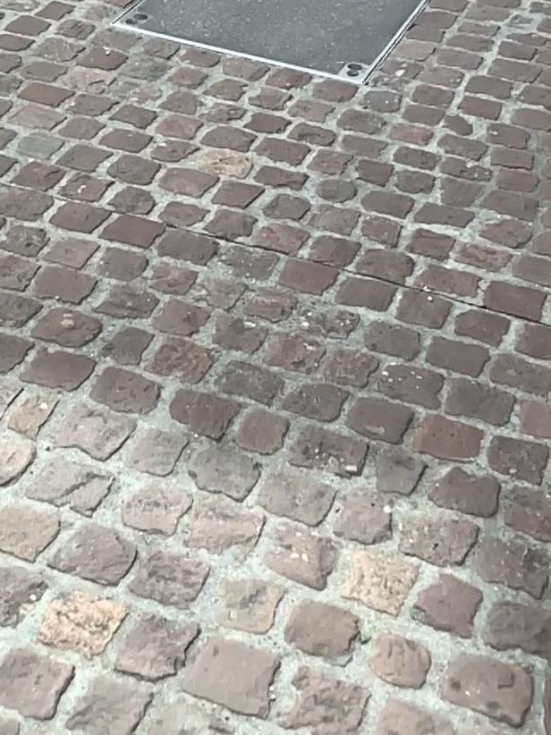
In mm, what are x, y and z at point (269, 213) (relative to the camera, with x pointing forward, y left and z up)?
(2712, 11, 293)

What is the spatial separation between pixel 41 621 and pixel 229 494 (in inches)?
13.7

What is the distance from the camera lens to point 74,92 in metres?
3.06

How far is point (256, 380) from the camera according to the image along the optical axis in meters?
2.31

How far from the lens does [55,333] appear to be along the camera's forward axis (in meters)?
2.36

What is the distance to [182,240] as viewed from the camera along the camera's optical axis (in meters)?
2.61

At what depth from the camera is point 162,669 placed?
1836 mm

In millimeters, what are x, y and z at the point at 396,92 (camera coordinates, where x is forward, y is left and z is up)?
(3169, -274, 615)

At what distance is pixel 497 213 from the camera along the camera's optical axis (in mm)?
2774

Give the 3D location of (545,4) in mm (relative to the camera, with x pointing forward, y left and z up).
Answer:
(3610, -693, 926)

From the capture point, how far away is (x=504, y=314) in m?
2.51

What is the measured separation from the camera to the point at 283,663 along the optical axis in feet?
6.10

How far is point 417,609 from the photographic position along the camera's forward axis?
76.6 inches
